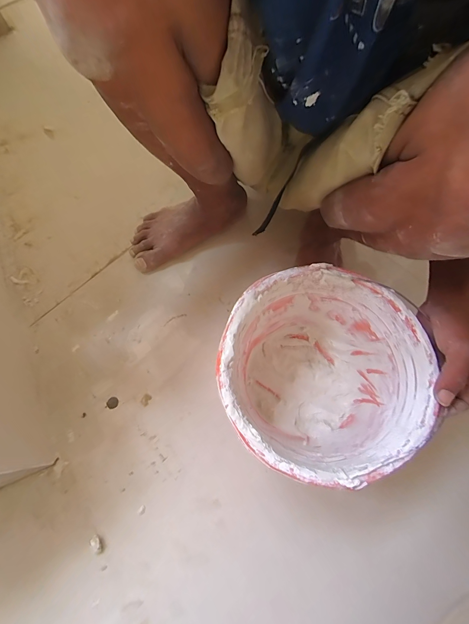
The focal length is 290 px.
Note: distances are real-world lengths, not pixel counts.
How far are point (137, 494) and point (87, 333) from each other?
0.841 feet

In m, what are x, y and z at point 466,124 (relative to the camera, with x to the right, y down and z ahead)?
(0.126, -0.101, 0.156)

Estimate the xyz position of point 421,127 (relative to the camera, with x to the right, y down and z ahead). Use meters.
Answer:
(0.120, -0.119, 0.185)

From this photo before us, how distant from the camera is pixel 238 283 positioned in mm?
518

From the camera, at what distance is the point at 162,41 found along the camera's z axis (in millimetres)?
195

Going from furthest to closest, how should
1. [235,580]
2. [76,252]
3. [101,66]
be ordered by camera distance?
[76,252], [235,580], [101,66]

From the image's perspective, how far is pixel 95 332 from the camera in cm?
47.9

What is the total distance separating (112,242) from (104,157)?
0.766 ft

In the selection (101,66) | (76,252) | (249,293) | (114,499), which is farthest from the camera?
(76,252)

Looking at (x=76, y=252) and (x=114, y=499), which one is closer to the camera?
(x=114, y=499)

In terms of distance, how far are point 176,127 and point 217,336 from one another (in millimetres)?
307

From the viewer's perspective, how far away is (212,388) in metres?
0.45

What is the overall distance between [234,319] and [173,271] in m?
0.24

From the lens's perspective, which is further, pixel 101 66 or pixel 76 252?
pixel 76 252

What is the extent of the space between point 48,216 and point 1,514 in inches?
19.17

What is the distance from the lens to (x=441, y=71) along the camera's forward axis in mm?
176

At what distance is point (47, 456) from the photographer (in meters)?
0.41

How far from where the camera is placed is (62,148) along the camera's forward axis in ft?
2.06

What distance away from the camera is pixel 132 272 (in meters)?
0.52

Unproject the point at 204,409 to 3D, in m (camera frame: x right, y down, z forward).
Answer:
(-0.046, 0.148, 0.436)

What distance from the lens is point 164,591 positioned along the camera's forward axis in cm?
36.2

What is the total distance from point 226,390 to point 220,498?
197 mm

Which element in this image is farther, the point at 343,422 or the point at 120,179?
the point at 120,179
